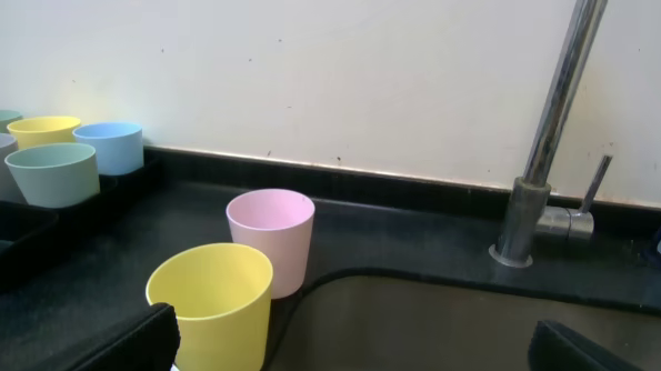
<question>In the direction the gripper is pointing, how far off is the yellow cup located at (213, 281)? Use a full sentence.</question>
<answer>Ignoring sideways offset, the yellow cup located at (213, 281) is ahead of the fingertips along the approach axis by 138 millimetres.</answer>
<question>Is the faucet positioned less than 200 millimetres from the arm's fingertips?</question>
<answer>No.</answer>
<question>left or right to line up w/ the black tray located at (42, 231)? Use a full sentence.</question>
<answer>In the photo, the black tray located at (42, 231) is found to the left of the gripper.</answer>
<question>left or right to line up w/ the pink cup located at (270, 212)? Use a full sentence.</question>
<answer>The lateral correction needed for the pink cup located at (270, 212) is to the left.</answer>
<question>Quick one: is the yellow cup located at (213, 281) leftward of the tool tip?</question>
<answer>Yes.</answer>
<question>How far must the jaws travel forward to reach the level of the black tray located at (42, 231)? Use a full sentence.</question>
<answer>Counting only the direction the gripper points, the black tray located at (42, 231) is ahead of the jaw tips by 209 millimetres.</answer>
<question>What is the projected distance from the fingertips to the pink cup located at (270, 212) along the approach direction? Use a full sentence.</question>
<answer>The approach-axis offset between the TCP and the pink cup located at (270, 212) is 233 millimetres.</answer>
